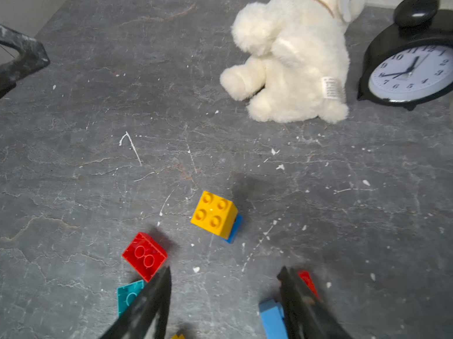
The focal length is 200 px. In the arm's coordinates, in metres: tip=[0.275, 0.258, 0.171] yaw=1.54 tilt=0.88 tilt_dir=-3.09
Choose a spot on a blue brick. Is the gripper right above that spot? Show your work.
Blue brick: at (271, 309)
Going straight down, the gripper lands at: (242, 265)
Offset right in the picture ≈ 0.030 m
Offset up in the picture ≈ -0.036 m
Picture right, in the arm's axes = (cos(yaw), sin(yaw)) = (cos(1.54), sin(1.54)) = (0.031, 1.000)
Picture up, in the arm's axes = (-sin(yaw), cos(yaw)) = (-1.000, 0.031)
Move = offset right * picture right + offset up * picture up = 0.030 * (0.031, 1.000) + (-0.036) * (-1.000, 0.031) = (0.037, 0.029) m
New position = tip + move = (0.275, 0.258) + (0.037, 0.029) = (0.312, 0.287) m
Distance to move = sqrt(0.037^2 + 0.029^2) = 0.047 m
Lined up (within 0.02 m)? 0.047 >= 0.02, so no
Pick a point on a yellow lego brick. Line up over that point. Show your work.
Yellow lego brick: at (214, 216)
Going straight down, the gripper lands at: (242, 265)
Offset right in the picture ≈ -0.021 m
Offset up in the picture ≈ 0.041 m
Picture right, in the arm's axes = (cos(yaw), sin(yaw)) = (cos(1.54), sin(1.54)) = (0.031, 1.000)
Picture up, in the arm's axes = (-sin(yaw), cos(yaw)) = (-1.000, 0.031)
Move = offset right * picture right + offset up * picture up = -0.021 * (0.031, 1.000) + 0.041 * (-1.000, 0.031) = (-0.042, -0.020) m
New position = tip + move = (0.275, 0.258) + (-0.042, -0.020) = (0.233, 0.238) m
Distance to move = sqrt((-0.042)^2 + (-0.020)^2) = 0.047 m
Lined up already (within 0.02 m)? 0.047 >= 0.02, so no
